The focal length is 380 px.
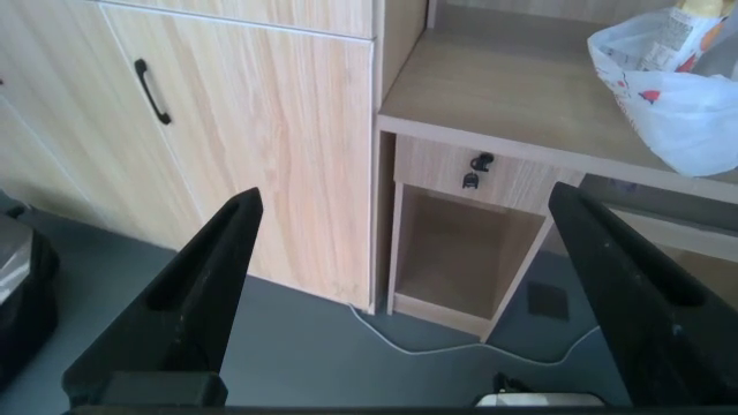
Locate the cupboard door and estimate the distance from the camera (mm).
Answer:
(249, 137), 636 mm

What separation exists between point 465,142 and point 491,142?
1.38 inches

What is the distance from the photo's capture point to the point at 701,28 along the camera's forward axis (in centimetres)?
50.7

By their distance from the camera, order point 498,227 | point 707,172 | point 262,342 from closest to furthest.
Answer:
point 707,172 → point 262,342 → point 498,227

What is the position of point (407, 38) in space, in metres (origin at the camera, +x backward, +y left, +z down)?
(-0.603, -0.064, -0.282)

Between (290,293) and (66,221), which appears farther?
(66,221)

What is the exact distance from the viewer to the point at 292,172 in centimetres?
66.7

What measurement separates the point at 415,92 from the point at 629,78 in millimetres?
275

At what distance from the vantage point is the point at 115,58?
59.7 centimetres

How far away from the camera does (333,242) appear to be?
0.78 metres

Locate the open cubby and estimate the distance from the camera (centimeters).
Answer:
(462, 259), 98.8 centimeters

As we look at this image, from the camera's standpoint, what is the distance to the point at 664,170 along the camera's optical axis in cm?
47.2

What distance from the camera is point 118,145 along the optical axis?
0.76 metres

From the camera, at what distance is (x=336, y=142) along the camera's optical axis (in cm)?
59.3

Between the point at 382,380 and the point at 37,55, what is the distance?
934 mm

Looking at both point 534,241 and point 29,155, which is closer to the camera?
point 534,241

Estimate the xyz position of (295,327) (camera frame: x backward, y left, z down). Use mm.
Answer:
(-979, 184, 290)

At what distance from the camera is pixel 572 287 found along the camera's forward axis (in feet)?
3.44

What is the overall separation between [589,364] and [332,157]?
815mm
